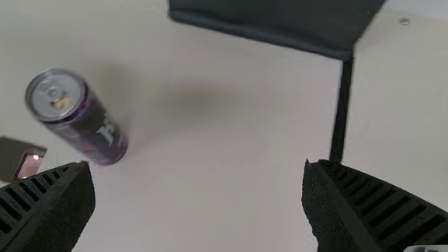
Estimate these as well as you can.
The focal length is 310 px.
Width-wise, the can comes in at 5.5 cm.
